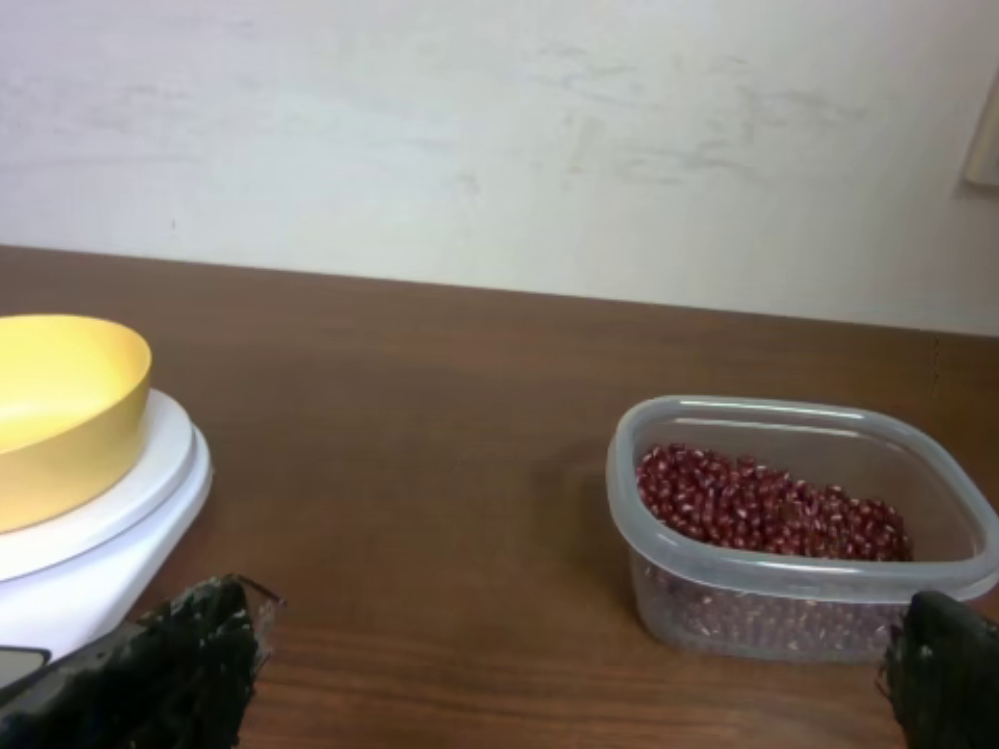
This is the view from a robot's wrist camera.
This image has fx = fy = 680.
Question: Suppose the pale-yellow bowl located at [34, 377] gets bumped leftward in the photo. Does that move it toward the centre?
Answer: No.

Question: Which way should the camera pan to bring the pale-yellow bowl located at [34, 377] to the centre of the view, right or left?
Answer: Left.

